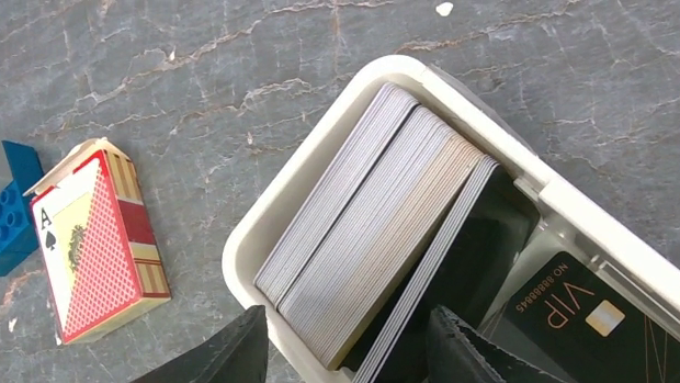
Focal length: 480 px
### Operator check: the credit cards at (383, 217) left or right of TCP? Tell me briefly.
Going by the photo, right.

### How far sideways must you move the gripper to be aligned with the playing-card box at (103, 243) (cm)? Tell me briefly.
Maybe 13.2 cm left.

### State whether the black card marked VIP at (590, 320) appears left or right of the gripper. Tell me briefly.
Confirmed: right.

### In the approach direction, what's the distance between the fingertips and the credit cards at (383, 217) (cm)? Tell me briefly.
Approximately 2.4 cm.

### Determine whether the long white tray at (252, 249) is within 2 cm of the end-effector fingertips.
No.

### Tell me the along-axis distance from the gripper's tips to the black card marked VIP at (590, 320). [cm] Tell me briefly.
Estimated 0.5 cm.

